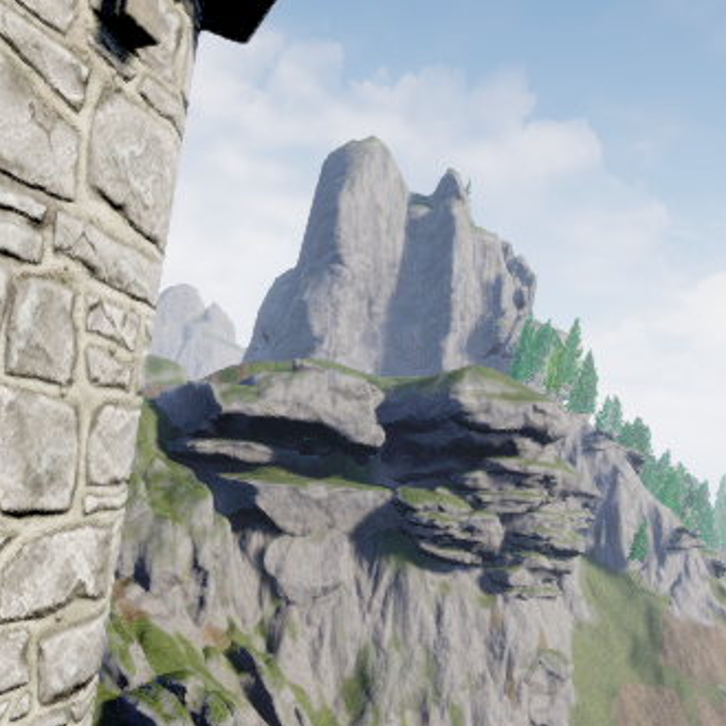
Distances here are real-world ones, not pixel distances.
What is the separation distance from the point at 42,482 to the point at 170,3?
3177mm

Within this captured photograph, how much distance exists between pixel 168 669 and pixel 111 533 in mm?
54486

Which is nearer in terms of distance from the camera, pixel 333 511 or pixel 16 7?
pixel 16 7

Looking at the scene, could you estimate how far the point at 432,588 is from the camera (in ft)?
257

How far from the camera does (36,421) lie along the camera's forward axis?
155 inches

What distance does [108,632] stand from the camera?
145 feet

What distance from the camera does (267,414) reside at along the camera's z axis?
77.8 metres

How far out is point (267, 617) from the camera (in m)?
70.9

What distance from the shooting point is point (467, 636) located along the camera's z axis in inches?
3035

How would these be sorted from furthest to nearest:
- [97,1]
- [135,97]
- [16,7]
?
1. [135,97]
2. [97,1]
3. [16,7]

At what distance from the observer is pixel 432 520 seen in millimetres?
77559

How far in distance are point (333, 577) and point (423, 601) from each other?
1081 cm

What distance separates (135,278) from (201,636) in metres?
64.0

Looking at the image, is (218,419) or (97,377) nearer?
(97,377)

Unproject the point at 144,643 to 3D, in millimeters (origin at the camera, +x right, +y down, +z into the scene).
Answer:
(-18236, 23467, 55084)

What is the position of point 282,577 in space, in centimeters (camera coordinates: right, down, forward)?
(-871, 2327, 7291)

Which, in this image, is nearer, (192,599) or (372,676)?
(192,599)

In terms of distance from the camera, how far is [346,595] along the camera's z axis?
75534 mm

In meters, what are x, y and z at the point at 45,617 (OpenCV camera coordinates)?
(-1.99, 1.60, 4.11)

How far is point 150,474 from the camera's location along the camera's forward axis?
7263cm

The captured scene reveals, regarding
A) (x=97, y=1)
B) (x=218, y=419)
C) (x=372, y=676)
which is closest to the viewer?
(x=97, y=1)

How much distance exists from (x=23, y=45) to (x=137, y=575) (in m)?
65.2

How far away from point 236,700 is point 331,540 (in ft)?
75.7
